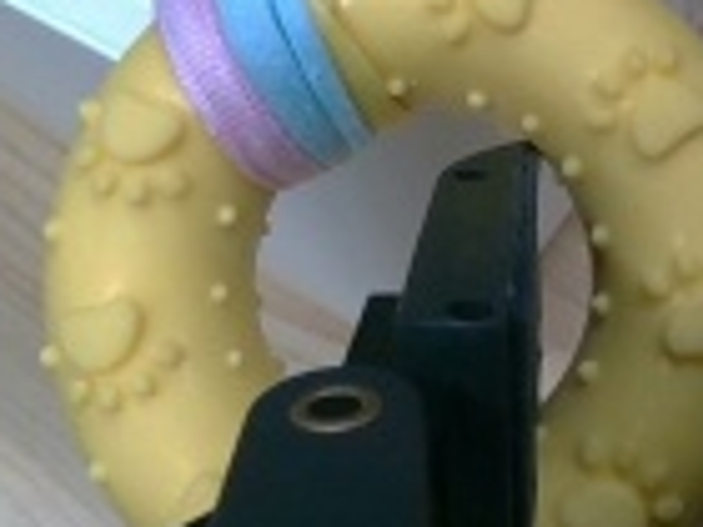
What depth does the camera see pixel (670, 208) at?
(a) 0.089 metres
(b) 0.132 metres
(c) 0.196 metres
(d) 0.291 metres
a
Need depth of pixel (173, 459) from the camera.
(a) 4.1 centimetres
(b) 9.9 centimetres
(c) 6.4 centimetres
b
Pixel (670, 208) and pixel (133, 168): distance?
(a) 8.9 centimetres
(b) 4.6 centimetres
b
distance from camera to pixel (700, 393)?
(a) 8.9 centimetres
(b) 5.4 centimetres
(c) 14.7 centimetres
a
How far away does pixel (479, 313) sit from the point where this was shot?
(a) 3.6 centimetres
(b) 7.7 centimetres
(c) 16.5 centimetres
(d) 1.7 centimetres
b
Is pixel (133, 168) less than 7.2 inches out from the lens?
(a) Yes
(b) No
a
